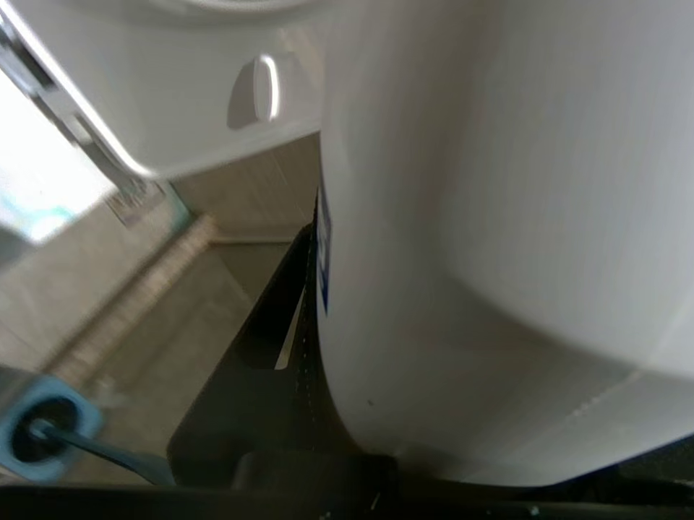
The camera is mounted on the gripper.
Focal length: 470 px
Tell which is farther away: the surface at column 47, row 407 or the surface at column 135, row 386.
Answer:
My answer is the surface at column 135, row 386.
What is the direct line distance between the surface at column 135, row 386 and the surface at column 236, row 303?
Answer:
25.8 cm or so.
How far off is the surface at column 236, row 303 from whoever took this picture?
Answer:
Maybe 99.6 cm.
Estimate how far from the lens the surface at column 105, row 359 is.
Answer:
The camera is 76.7 cm from the surface at column 105, row 359.
